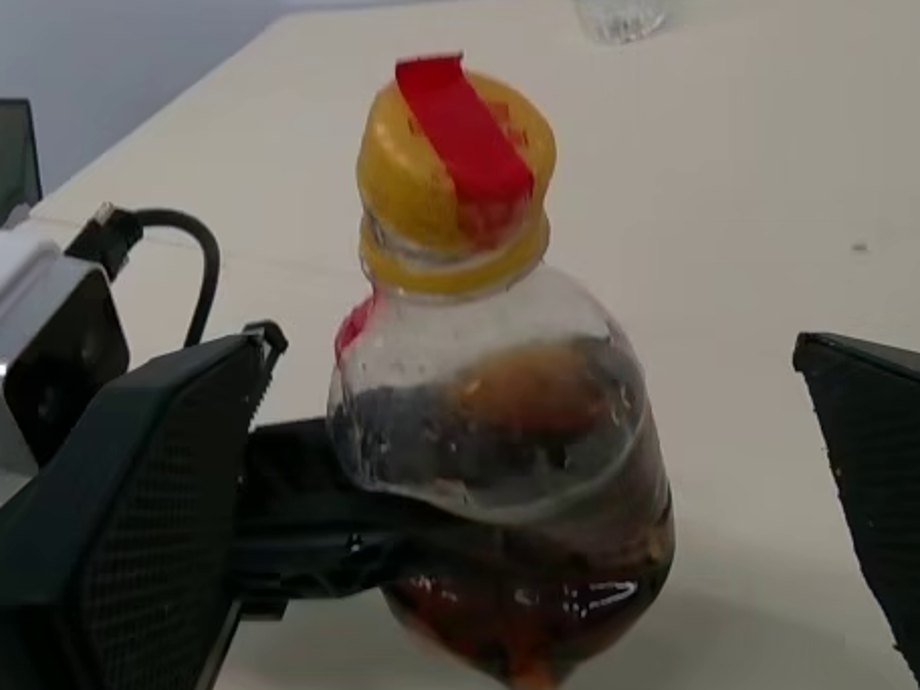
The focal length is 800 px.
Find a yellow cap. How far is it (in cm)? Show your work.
Position in the image: (456, 160)
Edges: (358, 175), (551, 175)
Size in pixels = 551 − 358 = 193 px
Actual size ≈ 2.8 cm
Distance = focal length × actual size ÷ size in pixels = 800 × 2.8 ÷ 193 = 11.6 cm
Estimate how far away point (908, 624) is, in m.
0.081
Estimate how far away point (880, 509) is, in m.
0.086
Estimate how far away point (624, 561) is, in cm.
17.0
